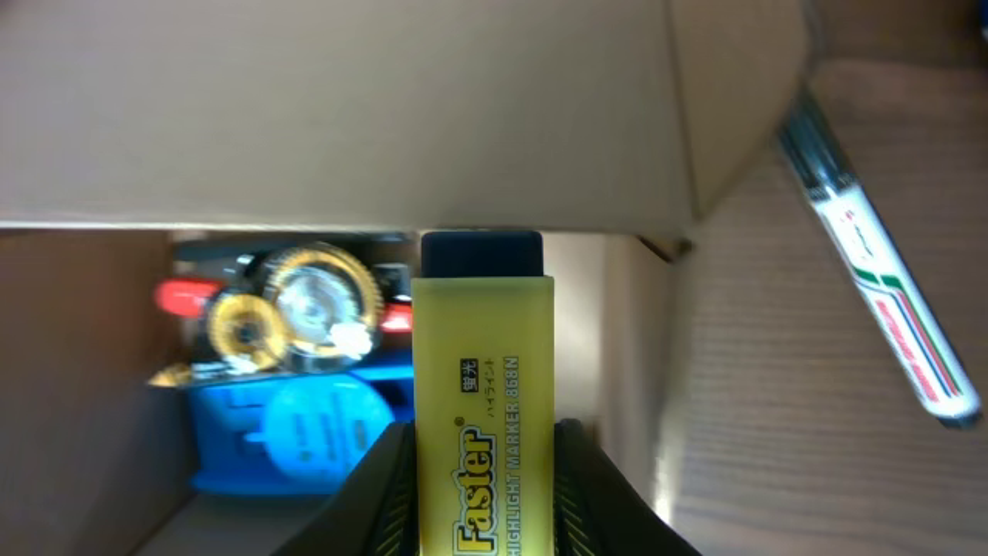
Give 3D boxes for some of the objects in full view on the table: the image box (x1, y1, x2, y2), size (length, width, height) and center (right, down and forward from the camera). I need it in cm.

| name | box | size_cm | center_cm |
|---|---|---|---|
| white marker pen | [780, 94, 980, 428] | [12.6, 1.7, 1.7] | [13.3, -0.4, 17.7] |

